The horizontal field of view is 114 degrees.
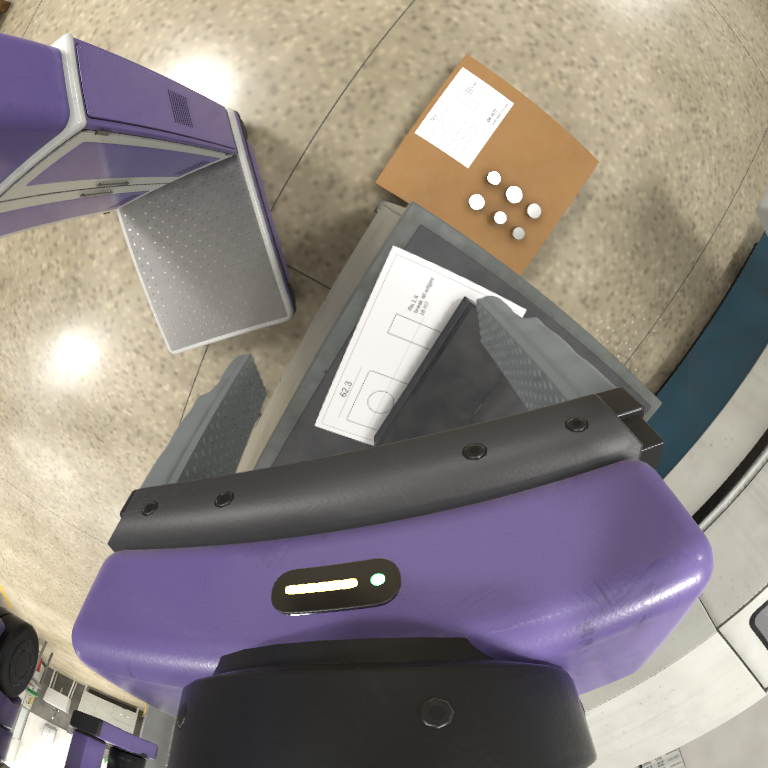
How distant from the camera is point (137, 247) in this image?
3.608ft

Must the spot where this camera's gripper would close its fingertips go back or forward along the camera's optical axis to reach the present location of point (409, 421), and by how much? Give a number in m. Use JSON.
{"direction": "forward", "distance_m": 0.368}

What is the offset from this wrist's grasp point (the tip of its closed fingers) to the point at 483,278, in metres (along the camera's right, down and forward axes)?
(0.143, -0.125, 0.314)

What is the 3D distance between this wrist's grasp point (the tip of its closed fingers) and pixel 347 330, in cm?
35.1

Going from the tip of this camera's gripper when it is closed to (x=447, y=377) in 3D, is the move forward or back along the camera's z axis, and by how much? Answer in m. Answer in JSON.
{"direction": "forward", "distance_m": 0.337}

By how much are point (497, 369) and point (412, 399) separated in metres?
0.12

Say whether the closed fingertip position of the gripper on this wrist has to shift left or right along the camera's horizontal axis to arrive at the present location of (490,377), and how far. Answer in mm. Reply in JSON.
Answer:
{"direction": "right", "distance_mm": 156}

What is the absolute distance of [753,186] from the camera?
3.827ft

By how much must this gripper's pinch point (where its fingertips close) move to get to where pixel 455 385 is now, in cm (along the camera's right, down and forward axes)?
(10.7, 2.0, 34.3)

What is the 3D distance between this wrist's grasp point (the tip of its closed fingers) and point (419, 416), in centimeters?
37.5

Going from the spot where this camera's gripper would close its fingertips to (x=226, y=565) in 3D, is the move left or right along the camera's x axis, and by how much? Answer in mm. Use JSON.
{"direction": "left", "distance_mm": 17}

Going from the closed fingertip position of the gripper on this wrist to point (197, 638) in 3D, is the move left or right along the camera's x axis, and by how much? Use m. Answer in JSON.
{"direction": "left", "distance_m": 0.019}

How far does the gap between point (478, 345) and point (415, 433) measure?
6.26 inches

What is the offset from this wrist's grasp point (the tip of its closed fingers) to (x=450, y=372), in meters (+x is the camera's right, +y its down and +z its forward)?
(0.098, 0.002, 0.333)

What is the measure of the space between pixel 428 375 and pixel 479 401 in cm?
8.8

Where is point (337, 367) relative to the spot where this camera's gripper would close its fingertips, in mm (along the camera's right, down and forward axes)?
(-58, -6, 367)

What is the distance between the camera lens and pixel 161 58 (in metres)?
0.92

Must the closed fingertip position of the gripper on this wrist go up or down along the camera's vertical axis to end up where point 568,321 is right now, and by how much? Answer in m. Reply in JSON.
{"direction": "up", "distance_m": 0.077}

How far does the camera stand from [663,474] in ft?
4.48

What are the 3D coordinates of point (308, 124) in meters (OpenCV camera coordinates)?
(-0.262, -0.900, 1.119)
